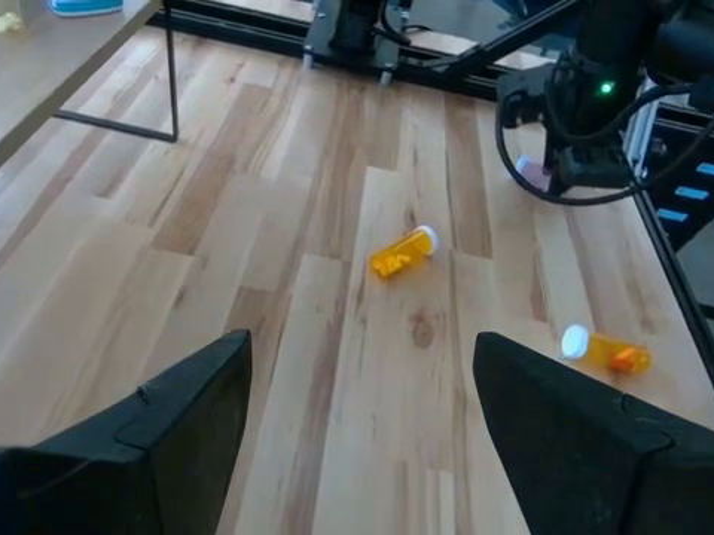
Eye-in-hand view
Input: What is the range offset of the point at (653, 361) behind the point at (137, 400)?
Output: around 35 cm
Input: What's the z-distance of the point at (653, 394) from the camera?
Output: around 40 cm
Input: Which of the point at (411, 459) and the point at (662, 412) is the camera farther from?
Output: the point at (411, 459)
Input: how far away is the point at (223, 67) from the camera in this shot
Output: around 60 cm
Input: Depth estimate for the point at (124, 293), please.
Output: around 36 cm
